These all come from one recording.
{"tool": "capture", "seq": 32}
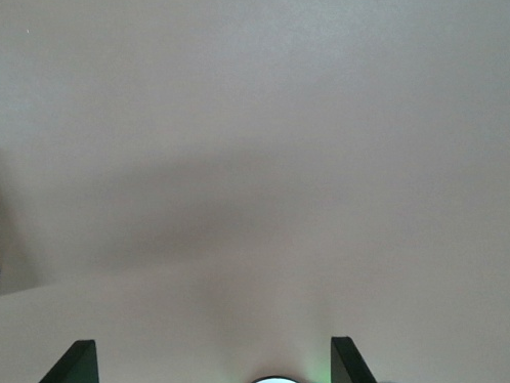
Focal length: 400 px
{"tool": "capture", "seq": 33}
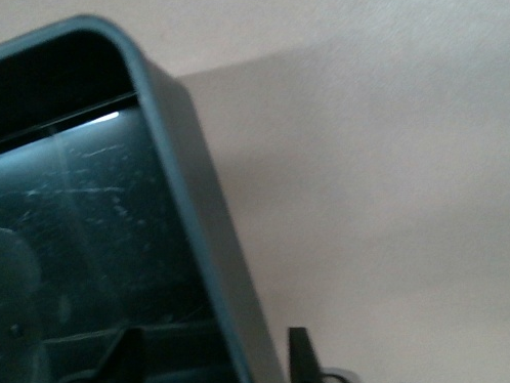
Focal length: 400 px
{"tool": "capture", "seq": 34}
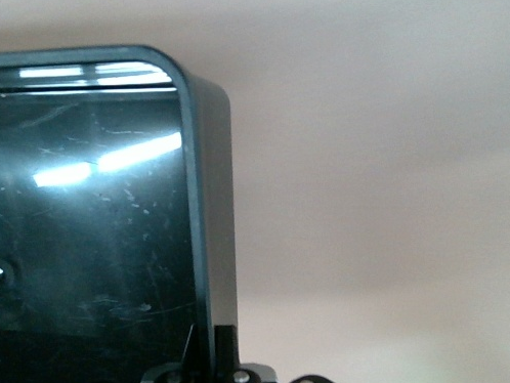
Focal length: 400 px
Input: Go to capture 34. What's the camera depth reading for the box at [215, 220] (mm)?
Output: 145 millimetres.
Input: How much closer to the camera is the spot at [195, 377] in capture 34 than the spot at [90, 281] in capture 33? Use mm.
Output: 86 millimetres.
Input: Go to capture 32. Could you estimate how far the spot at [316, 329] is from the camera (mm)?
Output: 699 millimetres.
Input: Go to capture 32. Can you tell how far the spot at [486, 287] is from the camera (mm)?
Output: 673 millimetres.
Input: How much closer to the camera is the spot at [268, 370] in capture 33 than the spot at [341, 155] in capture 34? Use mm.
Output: 165 millimetres.
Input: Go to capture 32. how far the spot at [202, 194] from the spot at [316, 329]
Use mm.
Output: 314 millimetres.
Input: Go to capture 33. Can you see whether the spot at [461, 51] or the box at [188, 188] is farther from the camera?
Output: The spot at [461, 51].
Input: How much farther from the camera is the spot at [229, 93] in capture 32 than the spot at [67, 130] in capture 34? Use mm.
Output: 374 millimetres.
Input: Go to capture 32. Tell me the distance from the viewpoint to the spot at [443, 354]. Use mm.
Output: 708 millimetres.
